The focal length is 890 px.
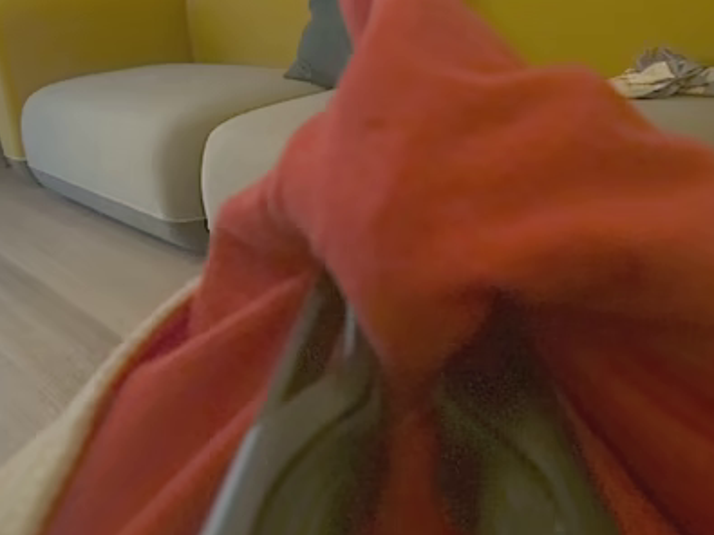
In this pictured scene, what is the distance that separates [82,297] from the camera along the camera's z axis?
190.0 centimetres

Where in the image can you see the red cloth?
(588, 257)

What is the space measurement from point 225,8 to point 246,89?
2.579ft

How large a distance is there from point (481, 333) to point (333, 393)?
15 millimetres

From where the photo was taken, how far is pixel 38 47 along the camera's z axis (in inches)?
107.19

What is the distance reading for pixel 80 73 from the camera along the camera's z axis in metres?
2.780

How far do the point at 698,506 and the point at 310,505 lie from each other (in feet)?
0.129

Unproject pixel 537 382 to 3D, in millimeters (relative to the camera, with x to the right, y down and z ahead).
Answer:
(17, 11, 85)

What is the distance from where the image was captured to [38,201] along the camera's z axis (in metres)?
2.681

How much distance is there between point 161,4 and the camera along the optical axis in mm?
2808

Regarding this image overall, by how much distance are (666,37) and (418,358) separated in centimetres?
148.0

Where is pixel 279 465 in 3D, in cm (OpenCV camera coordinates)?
(-0.6, 1.6, 7.7)

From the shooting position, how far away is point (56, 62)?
108.21 inches

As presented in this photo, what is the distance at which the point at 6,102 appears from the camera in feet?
9.034

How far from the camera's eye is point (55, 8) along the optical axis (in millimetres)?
2702
